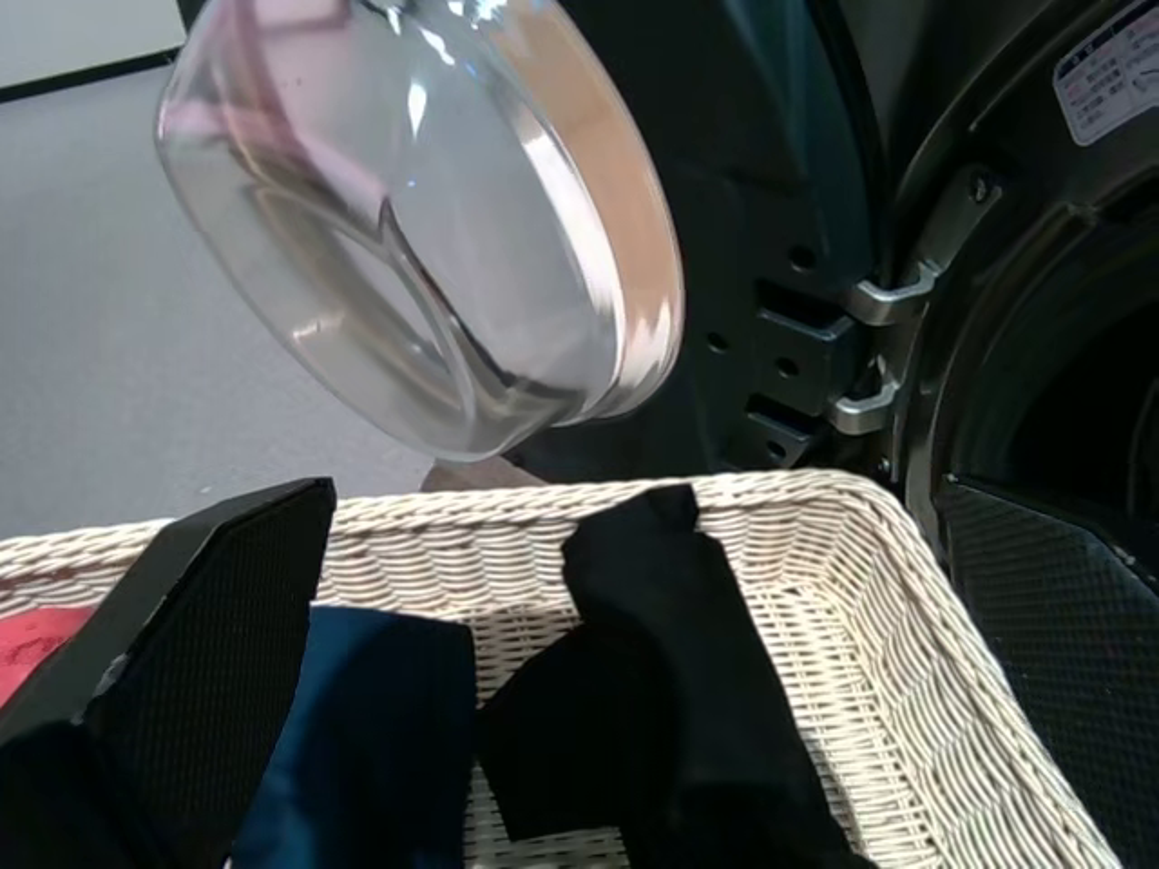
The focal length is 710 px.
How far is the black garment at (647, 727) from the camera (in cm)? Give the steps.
Actual span ≈ 12.7 cm
Edges: (496, 797), (773, 670)
Span in pixels = √((773 − 496)² + (797 − 670)²) = 305 px
Depth = focal length × actual span / span in pixels = 710 × 12.7 / 305 = 29.6 cm
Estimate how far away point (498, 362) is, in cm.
30.9
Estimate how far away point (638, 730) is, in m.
0.283
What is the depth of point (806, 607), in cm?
36.1
